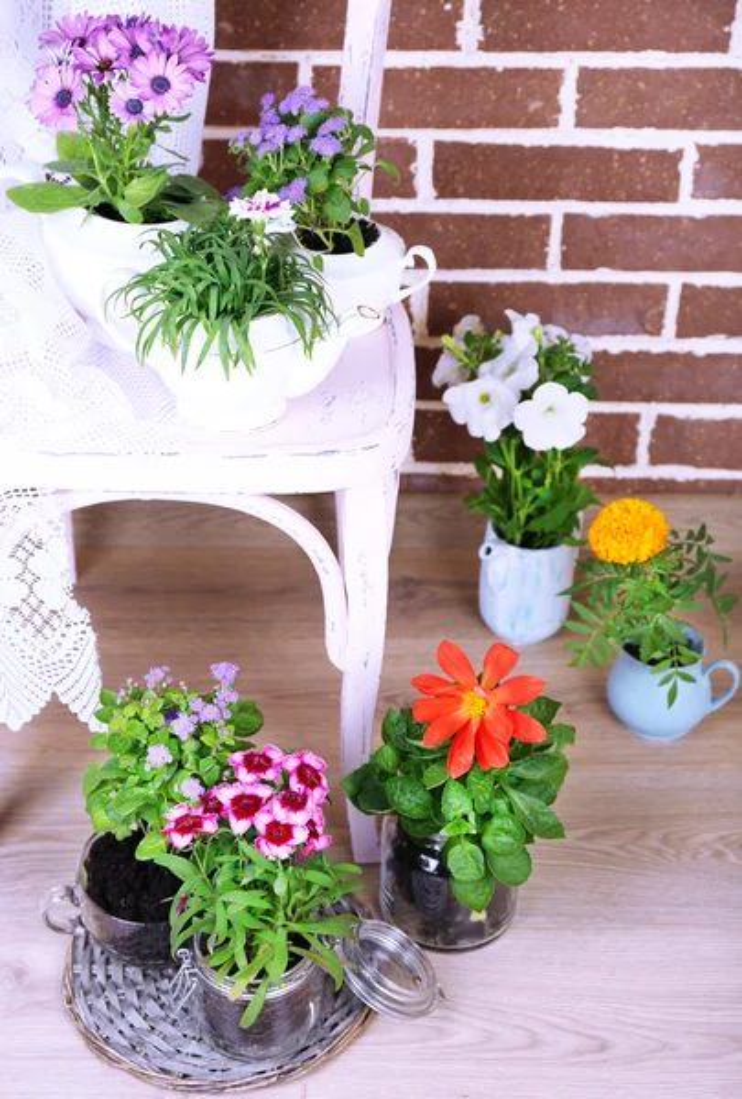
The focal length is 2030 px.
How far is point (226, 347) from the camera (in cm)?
158.7
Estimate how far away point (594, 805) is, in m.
1.976
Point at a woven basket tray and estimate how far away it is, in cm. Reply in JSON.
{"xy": [173, 1026], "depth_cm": 175.2}
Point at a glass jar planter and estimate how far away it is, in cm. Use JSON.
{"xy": [435, 894], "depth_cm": 178.7}
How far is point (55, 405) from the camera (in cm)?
167.2
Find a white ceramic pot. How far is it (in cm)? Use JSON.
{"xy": [244, 385], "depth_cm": 163.2}
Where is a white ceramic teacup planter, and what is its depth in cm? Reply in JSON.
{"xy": [374, 275], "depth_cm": 170.9}
